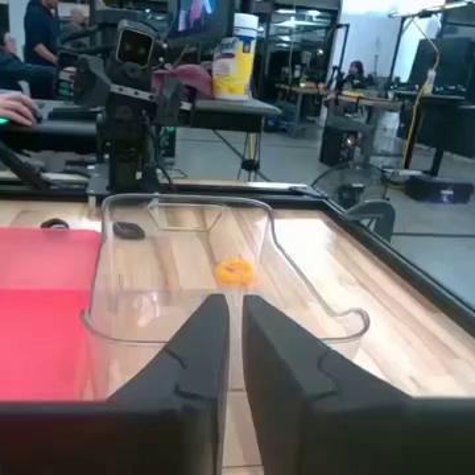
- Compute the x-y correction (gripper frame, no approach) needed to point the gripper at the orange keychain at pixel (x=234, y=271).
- Shift 3.5 centimetres to the right and 16.5 centimetres down.
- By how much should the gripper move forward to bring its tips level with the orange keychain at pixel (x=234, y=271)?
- Looks like 38.5 centimetres.
